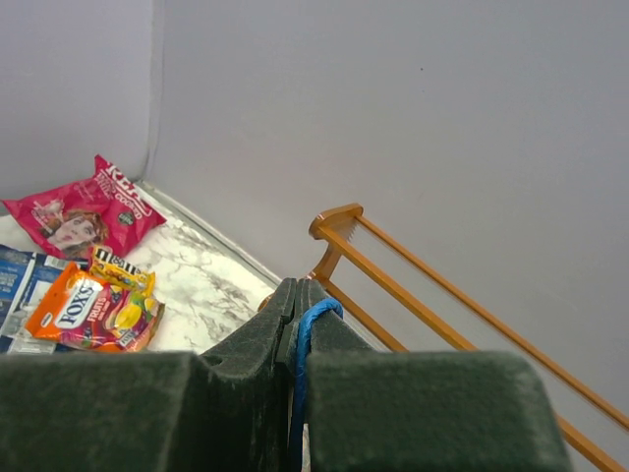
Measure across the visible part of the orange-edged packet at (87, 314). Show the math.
Actual span ≈ 15.9 cm
Endpoints: (45, 295), (147, 342)
Span in the image = sqrt((147 - 45)^2 + (342 - 295)^2) = 112 px
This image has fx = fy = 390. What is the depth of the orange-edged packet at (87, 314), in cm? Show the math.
Depth = focal length * actual span / span in the image = 390 * 15.9 / 112 = 55.4 cm
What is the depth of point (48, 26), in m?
0.63
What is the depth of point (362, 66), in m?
0.61
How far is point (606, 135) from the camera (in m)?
0.48
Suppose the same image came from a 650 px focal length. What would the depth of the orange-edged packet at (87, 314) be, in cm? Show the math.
Depth = focal length * actual span / span in the image = 650 * 15.9 / 112 = 92.3 cm
